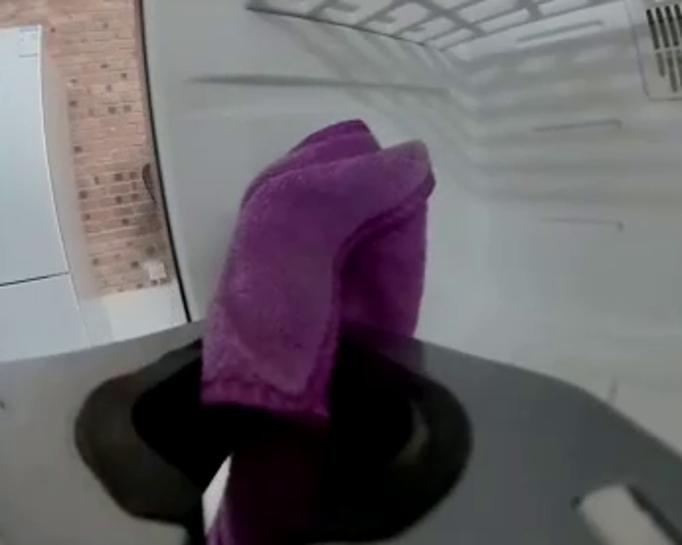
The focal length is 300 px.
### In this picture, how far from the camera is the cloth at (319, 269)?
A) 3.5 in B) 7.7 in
A

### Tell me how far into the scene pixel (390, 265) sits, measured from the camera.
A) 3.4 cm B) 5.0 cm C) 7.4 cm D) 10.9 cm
D

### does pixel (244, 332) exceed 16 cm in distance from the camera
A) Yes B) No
B

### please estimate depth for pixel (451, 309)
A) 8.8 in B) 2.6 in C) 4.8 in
A

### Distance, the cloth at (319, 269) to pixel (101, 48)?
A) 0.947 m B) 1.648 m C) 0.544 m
B

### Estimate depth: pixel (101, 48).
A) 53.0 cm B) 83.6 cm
B

